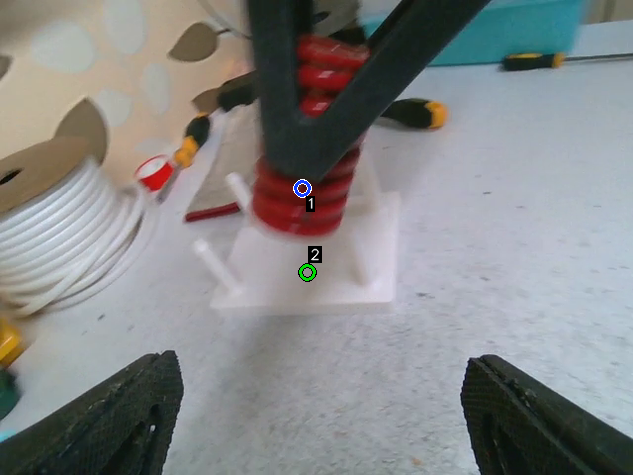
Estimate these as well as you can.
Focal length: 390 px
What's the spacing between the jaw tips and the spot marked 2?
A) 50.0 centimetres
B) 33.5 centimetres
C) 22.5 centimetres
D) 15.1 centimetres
C
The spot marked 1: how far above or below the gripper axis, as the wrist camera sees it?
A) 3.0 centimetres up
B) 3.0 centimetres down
A
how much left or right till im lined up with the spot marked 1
0.9 centimetres left
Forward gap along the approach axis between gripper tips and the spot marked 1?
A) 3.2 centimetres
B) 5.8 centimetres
B
